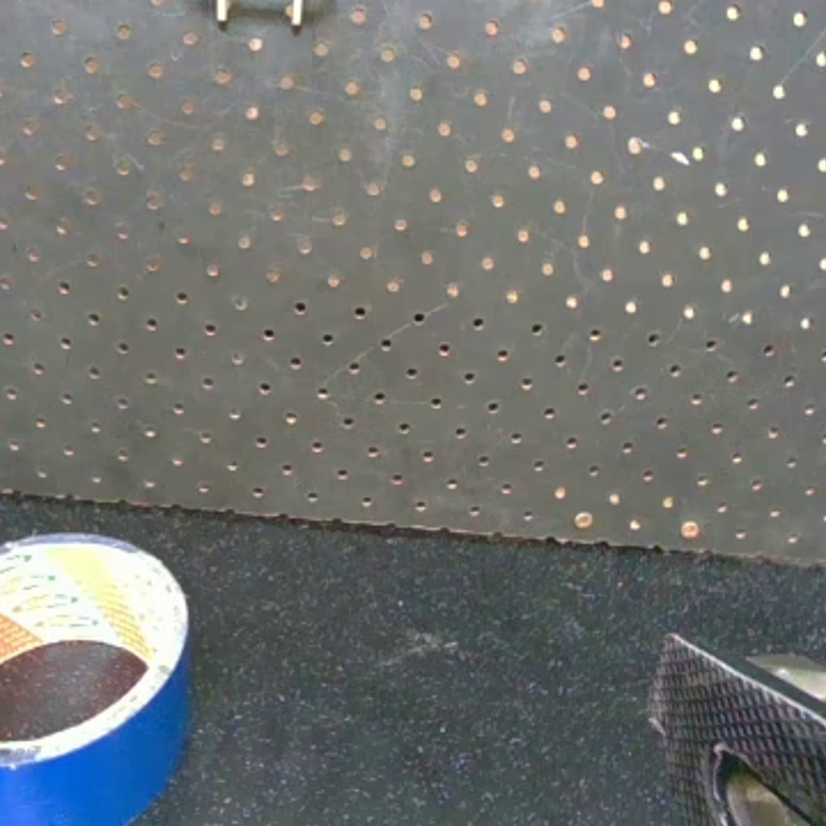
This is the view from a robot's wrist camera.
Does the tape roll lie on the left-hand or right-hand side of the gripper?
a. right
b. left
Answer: b
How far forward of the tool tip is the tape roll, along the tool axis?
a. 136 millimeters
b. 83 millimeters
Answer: a
